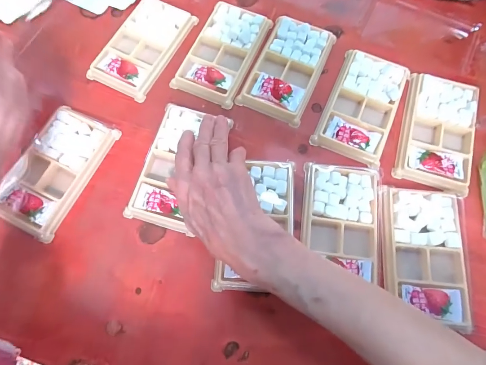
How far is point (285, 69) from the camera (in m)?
0.35
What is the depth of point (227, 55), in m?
0.36
